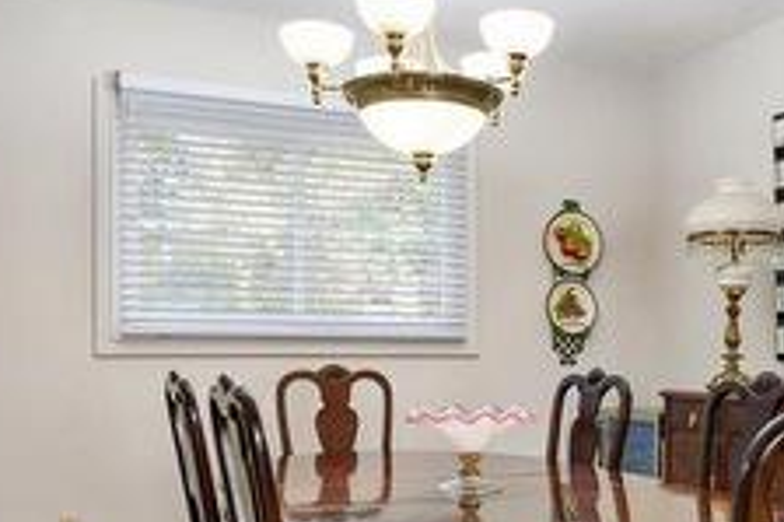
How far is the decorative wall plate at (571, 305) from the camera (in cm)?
496.1
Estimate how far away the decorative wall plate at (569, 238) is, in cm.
496.1
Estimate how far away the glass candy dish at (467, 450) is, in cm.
240.8
